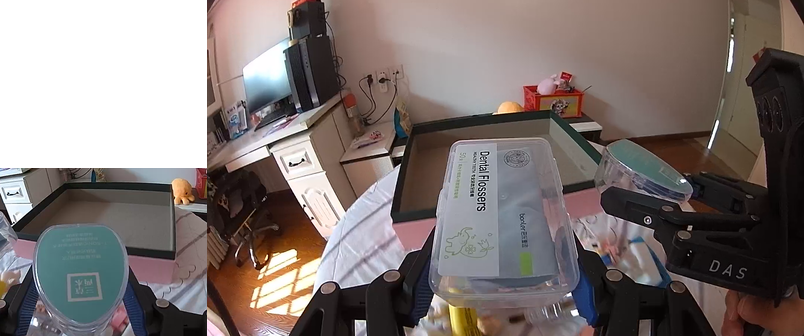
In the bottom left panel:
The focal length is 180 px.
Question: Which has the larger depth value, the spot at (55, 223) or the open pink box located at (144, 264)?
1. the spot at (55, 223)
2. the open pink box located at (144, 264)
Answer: 1. the spot at (55, 223)

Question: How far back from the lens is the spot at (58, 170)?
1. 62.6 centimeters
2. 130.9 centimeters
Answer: 2. 130.9 centimeters

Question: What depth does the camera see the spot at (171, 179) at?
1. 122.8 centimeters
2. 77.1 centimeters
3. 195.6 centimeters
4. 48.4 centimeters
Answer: 1. 122.8 centimeters

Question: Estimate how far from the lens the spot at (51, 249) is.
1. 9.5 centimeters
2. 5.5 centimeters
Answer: 1. 9.5 centimeters

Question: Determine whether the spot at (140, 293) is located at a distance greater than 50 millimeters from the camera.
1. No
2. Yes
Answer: 2. Yes

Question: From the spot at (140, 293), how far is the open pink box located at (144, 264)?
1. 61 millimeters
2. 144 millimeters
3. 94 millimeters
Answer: 2. 144 millimeters

